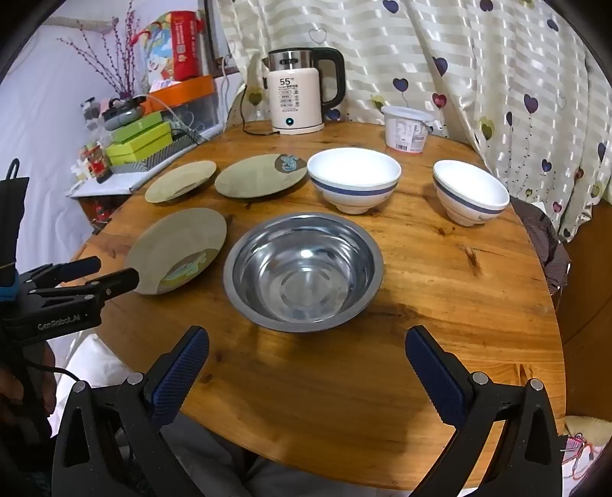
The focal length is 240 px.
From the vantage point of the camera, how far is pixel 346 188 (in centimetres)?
23.1

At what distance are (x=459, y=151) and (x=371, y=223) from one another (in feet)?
1.442

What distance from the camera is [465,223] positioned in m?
0.254

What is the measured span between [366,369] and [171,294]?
208mm

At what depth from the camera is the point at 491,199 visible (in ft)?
0.792

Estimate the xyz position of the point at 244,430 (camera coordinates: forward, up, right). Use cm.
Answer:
(13.4, -12.5, -4.4)

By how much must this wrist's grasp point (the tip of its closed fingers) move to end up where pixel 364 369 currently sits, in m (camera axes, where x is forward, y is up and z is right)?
(0.033, -0.048, 0.044)

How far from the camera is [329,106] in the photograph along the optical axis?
524 mm

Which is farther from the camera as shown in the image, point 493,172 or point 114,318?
point 493,172

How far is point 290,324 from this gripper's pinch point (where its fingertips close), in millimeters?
23

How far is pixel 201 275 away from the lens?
24.1 centimetres

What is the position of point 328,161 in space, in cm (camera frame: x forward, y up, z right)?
(28.9, 12.8, 3.0)

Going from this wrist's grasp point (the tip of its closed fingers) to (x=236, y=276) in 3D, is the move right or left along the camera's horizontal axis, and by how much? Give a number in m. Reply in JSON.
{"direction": "left", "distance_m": 0.059}

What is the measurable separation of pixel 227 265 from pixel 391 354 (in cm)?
15.4

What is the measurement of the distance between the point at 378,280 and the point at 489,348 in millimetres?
131

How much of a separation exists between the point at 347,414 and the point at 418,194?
31.1 centimetres

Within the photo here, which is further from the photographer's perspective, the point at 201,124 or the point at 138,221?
the point at 201,124

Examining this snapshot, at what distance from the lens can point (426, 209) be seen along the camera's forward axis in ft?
0.959

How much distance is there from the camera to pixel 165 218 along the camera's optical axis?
0.991 ft

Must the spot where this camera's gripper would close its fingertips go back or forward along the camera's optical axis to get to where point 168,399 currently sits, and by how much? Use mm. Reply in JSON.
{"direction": "back", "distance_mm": 67}

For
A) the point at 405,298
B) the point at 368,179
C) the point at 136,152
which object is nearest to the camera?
the point at 405,298

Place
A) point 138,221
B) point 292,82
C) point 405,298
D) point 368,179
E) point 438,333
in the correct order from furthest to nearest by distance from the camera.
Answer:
point 292,82 → point 138,221 → point 368,179 → point 405,298 → point 438,333

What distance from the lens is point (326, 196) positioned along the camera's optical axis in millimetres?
259

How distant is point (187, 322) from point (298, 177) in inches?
9.61

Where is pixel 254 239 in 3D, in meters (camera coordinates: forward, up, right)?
(0.219, 0.019, -0.049)

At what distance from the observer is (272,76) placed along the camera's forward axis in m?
0.449

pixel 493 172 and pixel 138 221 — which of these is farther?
pixel 493 172
